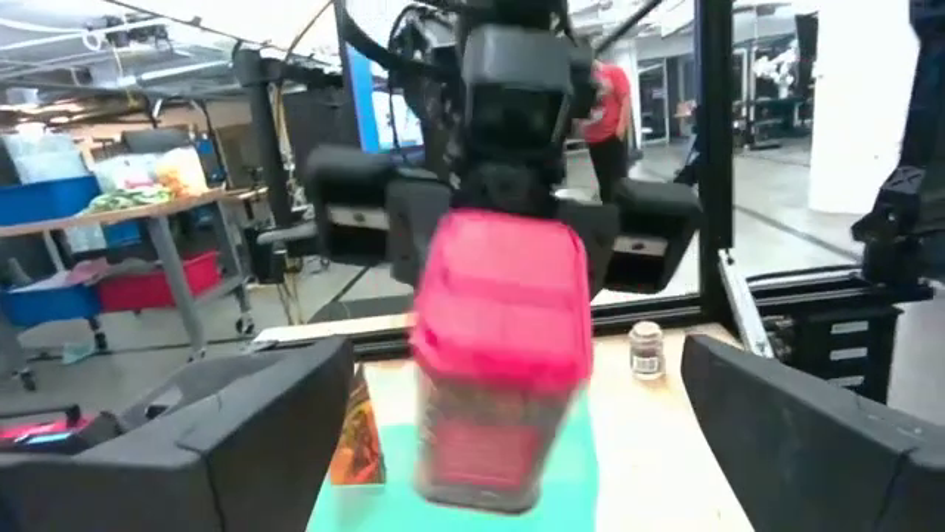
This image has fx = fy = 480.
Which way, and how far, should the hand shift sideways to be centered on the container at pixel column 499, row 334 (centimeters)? 0.4cm to the left
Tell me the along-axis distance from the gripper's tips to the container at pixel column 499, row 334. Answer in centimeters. approx. 1.6cm
